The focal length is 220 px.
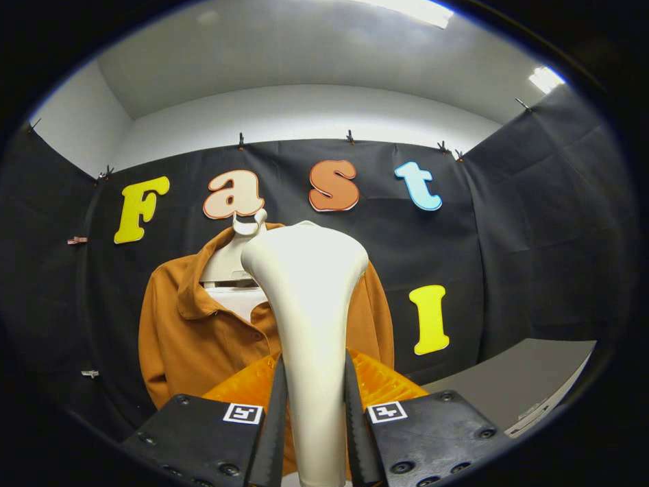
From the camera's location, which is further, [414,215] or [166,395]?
[414,215]

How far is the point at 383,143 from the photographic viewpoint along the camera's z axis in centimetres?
102.8

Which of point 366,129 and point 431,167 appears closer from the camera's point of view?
point 431,167

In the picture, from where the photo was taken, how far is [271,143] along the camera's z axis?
0.901 metres

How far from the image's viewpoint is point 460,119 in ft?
5.309

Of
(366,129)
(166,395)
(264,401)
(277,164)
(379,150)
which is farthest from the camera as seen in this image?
(366,129)

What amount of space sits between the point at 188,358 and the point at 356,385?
0.954 ft

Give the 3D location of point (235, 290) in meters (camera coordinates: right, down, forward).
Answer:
(-0.130, 0.078, 0.303)

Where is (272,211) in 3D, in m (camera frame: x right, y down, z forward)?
(-0.186, -0.133, 0.786)

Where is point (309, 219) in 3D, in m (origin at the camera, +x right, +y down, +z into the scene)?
(-0.055, -0.103, 0.817)

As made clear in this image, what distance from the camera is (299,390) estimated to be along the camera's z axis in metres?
0.094

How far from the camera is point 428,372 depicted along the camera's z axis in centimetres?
71.7

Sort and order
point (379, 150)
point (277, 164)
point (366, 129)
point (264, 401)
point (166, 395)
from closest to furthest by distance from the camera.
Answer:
point (264, 401), point (166, 395), point (277, 164), point (379, 150), point (366, 129)

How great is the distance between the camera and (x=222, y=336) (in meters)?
0.264

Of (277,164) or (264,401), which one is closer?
(264,401)

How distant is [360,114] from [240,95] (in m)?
0.898

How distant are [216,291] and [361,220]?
0.661 meters

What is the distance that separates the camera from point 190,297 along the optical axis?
0.885ft

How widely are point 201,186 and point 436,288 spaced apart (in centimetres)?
106.4

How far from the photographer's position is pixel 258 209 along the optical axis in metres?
0.776

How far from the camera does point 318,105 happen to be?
1274 millimetres

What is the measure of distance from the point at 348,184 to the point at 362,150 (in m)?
0.262

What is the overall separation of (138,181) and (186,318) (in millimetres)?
911
